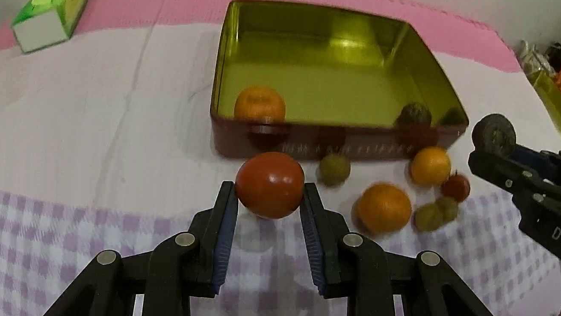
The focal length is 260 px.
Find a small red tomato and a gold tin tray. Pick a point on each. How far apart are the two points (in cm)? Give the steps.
Small red tomato: at (269, 181), depth: about 10.7 cm
Gold tin tray: at (345, 71), depth: about 29.0 cm
Difference across the image: about 12.2 cm
Depth difference = 29.0 - 10.7 = 18.3 cm
Straight-line distance = sqrt(difference across the image^2 + depth difference^2) = sqrt(12.2^2 + 18.3^2) = 22.0 cm
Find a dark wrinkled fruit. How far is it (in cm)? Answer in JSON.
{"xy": [414, 114], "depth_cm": 23.3}
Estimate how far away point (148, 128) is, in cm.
22.0
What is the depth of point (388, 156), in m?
0.214
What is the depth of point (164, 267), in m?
0.063
